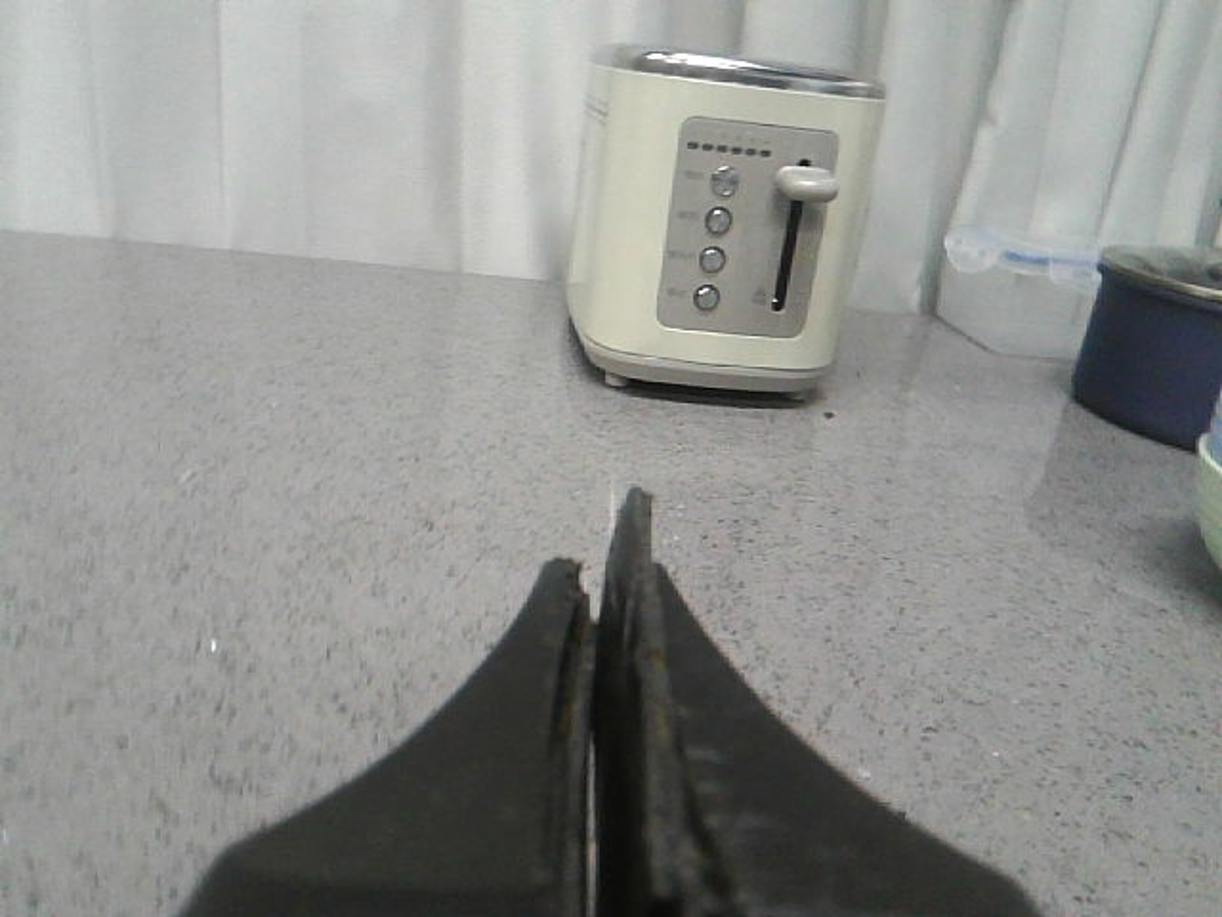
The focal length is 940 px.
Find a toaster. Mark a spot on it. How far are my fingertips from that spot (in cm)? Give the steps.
Where the fingertips would meet: pixel (608, 687), depth ≈ 11.6 cm
Toaster: pixel (722, 195), depth ≈ 48.1 cm
Ahead = object depth − fingertip depth = 48.1 − 11.6 = 36.5 cm
Right of the fingertips ≈ 5.7 cm
Down from the fingertips ≈ -14.7 cm
Total distance = √(ahead² + right² + down²) = √(36.5² + 5.7² + (-14.7)²) = 39.8 cm
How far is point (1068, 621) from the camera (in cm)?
35.3
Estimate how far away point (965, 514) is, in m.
0.430
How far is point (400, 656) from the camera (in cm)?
28.8
